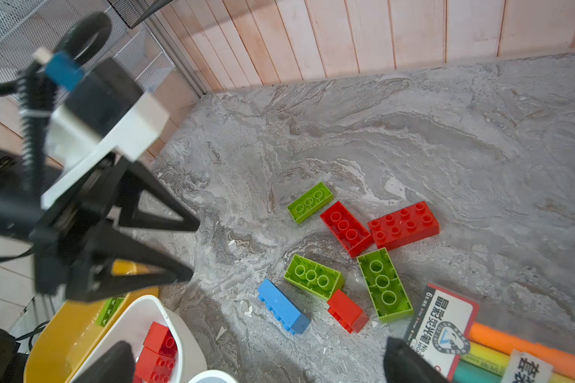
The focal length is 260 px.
If the robot picked up the blue brick at (287, 315), it would carry it to the lime green plastic brick at (393, 305) by moving it to the right in the frame.
Moving the white label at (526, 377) over to the lime green plastic brick at (393, 305) requires a horizontal shift in the frame to the left.
Judged by distance to the camera, the white label versus the blue brick at (287, 315) is closer.
In this shot, the vertical image direction of the lime green plastic brick at (393, 305) with respect to the white label is up.
